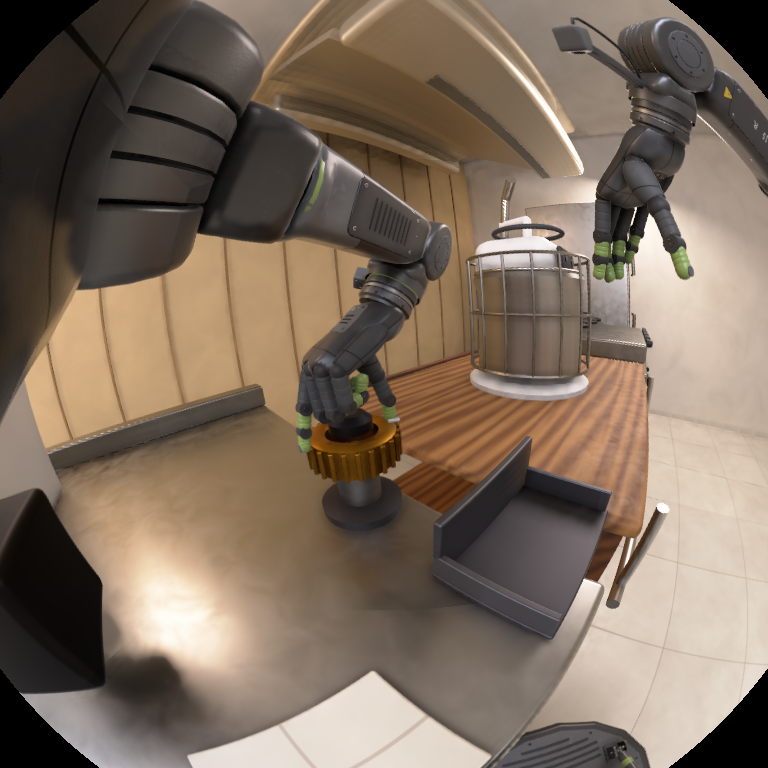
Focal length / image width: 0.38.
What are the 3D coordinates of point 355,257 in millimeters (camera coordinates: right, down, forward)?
(-230, -1021, 2166)

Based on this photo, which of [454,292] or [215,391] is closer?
[215,391]

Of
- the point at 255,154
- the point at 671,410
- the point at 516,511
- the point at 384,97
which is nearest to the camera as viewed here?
the point at 255,154

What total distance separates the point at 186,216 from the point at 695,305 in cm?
340.9

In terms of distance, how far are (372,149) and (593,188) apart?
89.86 inches

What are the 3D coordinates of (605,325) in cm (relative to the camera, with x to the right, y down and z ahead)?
(172.5, -45.6, 174.9)

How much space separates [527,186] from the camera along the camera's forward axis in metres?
2.47

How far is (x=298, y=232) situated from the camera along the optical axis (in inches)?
5.51

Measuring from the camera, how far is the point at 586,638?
56.6 centimetres

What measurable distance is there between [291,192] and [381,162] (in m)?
2.83

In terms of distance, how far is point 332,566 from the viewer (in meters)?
0.27

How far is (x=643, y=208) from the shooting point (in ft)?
0.57

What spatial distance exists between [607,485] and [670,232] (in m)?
0.36

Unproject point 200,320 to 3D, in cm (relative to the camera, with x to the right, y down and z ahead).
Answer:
(-112.6, -39.0, 149.1)

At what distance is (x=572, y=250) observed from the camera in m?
1.91

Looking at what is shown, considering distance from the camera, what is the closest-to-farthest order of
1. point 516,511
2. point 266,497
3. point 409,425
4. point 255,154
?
point 255,154 → point 516,511 → point 266,497 → point 409,425

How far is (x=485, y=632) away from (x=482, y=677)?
0.148ft

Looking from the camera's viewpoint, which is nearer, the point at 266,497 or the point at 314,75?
the point at 266,497

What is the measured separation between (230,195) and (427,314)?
2861 mm

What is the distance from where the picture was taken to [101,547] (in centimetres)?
22.6

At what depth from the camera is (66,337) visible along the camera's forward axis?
0.90m

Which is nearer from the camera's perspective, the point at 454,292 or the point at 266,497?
the point at 266,497

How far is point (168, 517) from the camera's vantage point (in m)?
0.32
